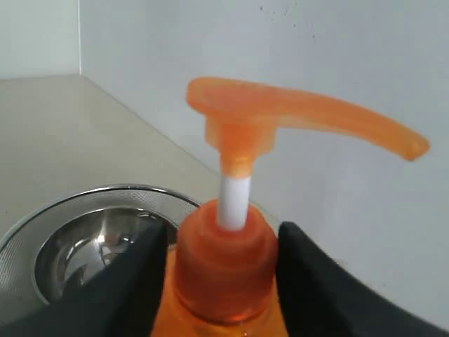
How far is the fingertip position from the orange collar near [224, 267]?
2.0cm
